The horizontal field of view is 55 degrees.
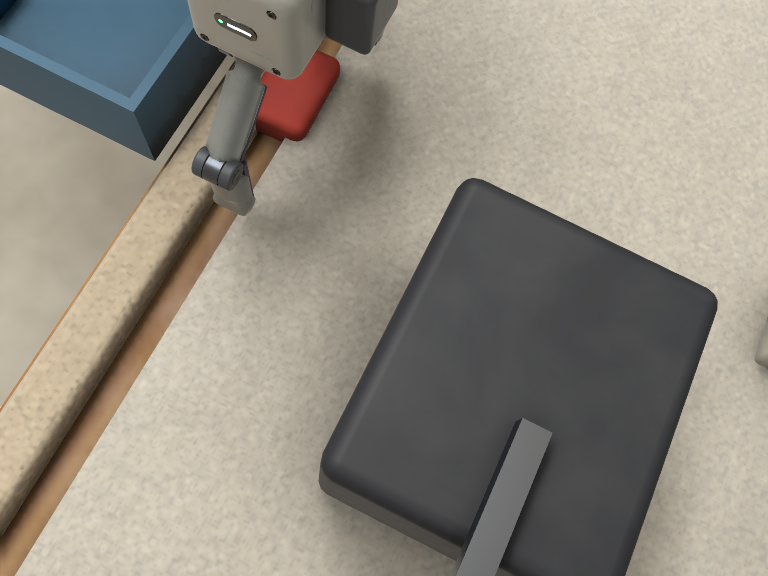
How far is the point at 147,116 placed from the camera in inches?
15.85

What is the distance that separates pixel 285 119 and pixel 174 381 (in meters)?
0.164

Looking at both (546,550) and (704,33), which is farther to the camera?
(704,33)

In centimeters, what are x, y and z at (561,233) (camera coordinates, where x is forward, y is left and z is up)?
(30.3, -7.3, 2.3)

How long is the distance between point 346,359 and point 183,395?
0.292 ft

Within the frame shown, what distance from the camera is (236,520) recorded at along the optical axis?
14.70 inches

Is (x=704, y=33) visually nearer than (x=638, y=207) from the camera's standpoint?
No

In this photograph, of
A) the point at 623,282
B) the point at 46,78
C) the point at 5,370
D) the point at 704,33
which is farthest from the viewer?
the point at 5,370

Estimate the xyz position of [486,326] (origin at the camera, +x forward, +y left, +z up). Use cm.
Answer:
(28.8, -4.0, -1.5)

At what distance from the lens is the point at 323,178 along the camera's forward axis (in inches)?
17.19

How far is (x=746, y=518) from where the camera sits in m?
0.397

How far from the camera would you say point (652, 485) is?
277mm

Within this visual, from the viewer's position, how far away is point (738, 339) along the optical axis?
0.429 metres

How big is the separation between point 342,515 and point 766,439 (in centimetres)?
24.1

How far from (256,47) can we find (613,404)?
0.658 ft

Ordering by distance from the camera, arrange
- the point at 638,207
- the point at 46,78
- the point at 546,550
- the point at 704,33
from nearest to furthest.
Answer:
the point at 546,550
the point at 46,78
the point at 638,207
the point at 704,33

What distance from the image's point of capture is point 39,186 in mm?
1191

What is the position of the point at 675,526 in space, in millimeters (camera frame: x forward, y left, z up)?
(393, -156, -128)

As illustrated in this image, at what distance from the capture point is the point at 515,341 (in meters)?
0.287

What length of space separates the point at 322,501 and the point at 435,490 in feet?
0.424

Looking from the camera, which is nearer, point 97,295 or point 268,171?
point 97,295

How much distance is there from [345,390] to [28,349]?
34.64 inches

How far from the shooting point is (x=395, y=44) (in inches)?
18.51
